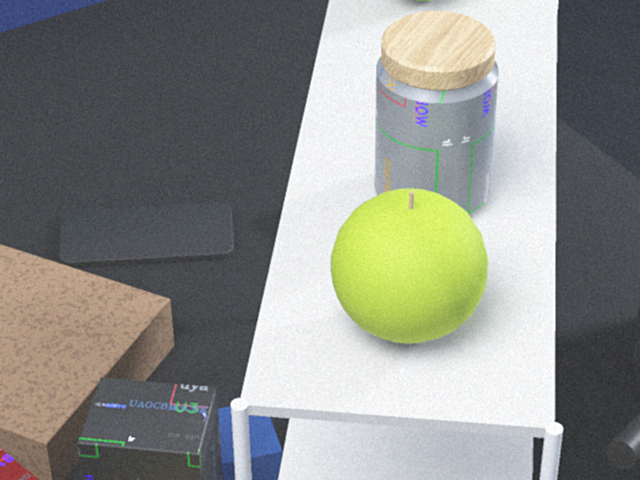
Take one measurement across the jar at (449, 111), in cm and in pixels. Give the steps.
True size ≈ 6.7 cm
Opposite edges: (375, 106), (495, 115)
Apparent size = √((495 − 375)² + (115 − 106)²) = 120 px
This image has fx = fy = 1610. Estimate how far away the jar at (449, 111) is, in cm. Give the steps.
Depth = focal length × true size / apparent size = 1610 × 6.7 / 120 = 89.9 cm
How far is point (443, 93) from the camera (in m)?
0.87
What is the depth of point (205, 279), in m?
1.44
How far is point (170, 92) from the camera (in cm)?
168.3
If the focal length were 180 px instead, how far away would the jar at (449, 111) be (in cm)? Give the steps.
Depth = focal length × true size / apparent size = 180 × 6.7 / 120 = 10.1 cm
